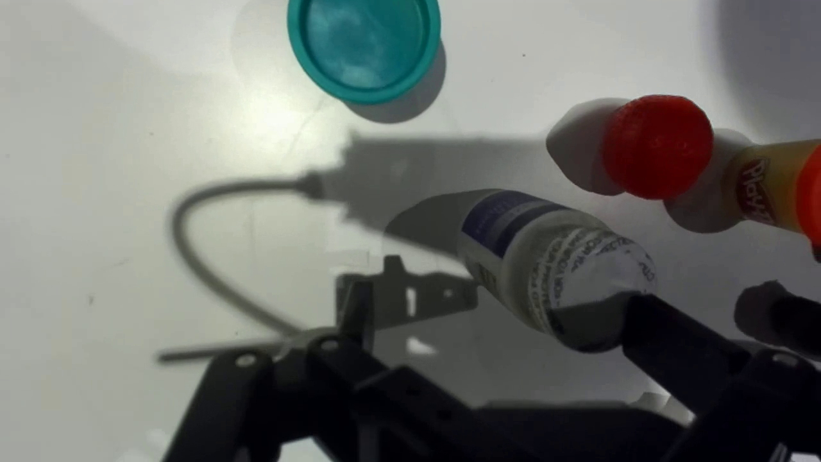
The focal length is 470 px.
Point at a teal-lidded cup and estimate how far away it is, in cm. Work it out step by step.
Location: (365, 45)
Endpoints: (293, 52), (437, 52)
Span in the image = 437 - 293 = 144 px
True span ~ 4.8 cm
Depth = focal length * true span / span in the image = 470 * 4.8 / 144 = 15.7 cm
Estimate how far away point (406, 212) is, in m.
0.224
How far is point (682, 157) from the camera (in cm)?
19.2
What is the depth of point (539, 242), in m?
0.152
